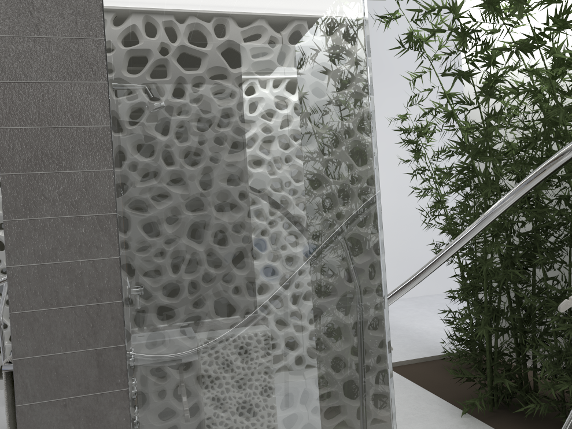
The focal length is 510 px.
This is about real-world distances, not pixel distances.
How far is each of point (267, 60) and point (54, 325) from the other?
1059 mm

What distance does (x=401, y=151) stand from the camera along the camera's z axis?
377 inches

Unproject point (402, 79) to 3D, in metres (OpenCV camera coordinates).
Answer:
(2.18, -2.53, 9.62)

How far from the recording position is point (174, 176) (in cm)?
161

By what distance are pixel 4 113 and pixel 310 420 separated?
1.35m

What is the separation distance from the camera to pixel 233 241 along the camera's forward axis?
1.66m

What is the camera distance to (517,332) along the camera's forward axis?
4582 millimetres

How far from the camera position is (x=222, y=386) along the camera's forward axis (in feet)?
5.37

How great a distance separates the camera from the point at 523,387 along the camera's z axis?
173 inches

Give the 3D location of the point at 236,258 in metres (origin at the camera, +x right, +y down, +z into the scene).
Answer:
(-0.16, 0.14, 1.66)

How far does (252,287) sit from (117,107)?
2.30 feet

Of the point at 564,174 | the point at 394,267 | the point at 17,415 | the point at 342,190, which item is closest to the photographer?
the point at 17,415

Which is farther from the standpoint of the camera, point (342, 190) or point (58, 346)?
point (342, 190)

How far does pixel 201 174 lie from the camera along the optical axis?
1.63m

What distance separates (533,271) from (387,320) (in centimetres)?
305

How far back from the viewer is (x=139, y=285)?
1.57m

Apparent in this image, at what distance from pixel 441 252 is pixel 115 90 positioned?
1.95 metres

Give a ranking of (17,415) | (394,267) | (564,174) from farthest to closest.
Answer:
(394,267) > (564,174) > (17,415)

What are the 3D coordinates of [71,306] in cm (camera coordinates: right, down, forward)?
(-63, 27, 151)

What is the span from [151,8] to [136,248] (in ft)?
2.46

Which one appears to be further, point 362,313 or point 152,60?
point 362,313

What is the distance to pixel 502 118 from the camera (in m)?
3.59

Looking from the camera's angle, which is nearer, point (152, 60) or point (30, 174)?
point (30, 174)
